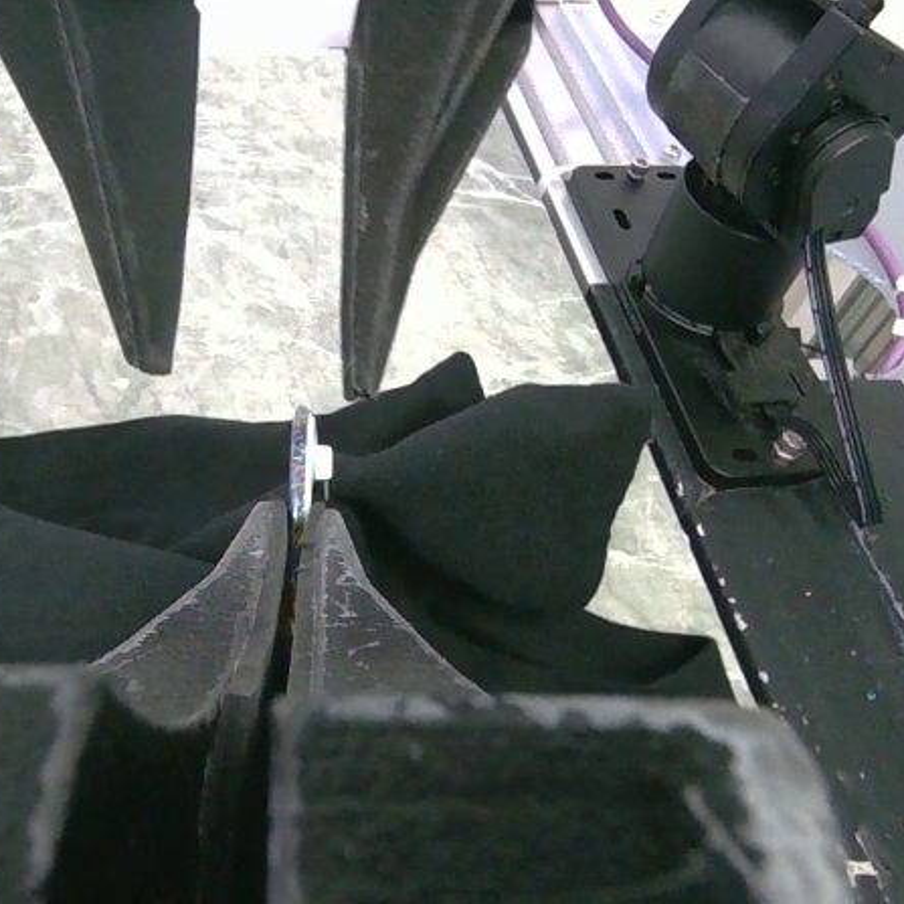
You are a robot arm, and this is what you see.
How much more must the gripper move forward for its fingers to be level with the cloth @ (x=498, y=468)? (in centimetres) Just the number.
8.8
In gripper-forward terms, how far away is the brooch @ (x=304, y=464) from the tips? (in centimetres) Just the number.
1.0
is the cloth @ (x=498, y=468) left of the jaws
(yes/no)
no
